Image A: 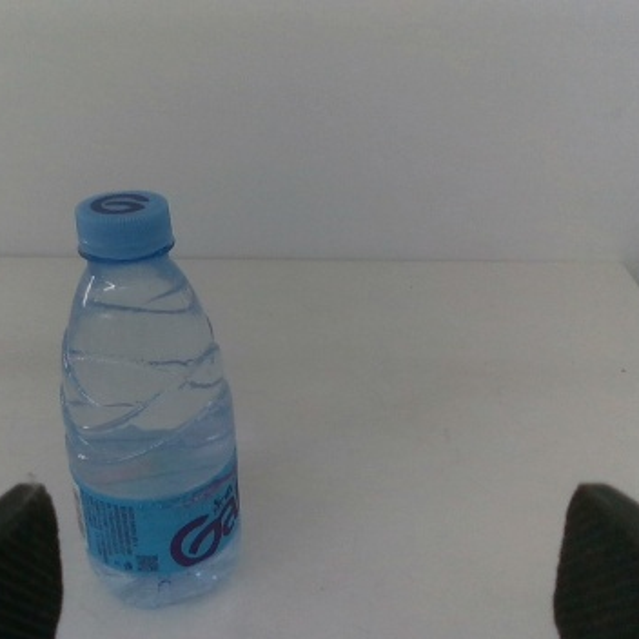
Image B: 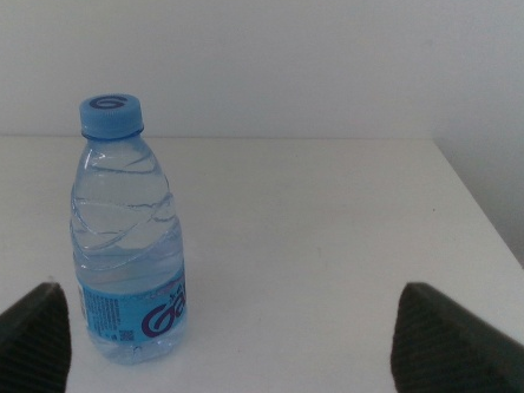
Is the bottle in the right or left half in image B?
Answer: left
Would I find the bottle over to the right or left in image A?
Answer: left
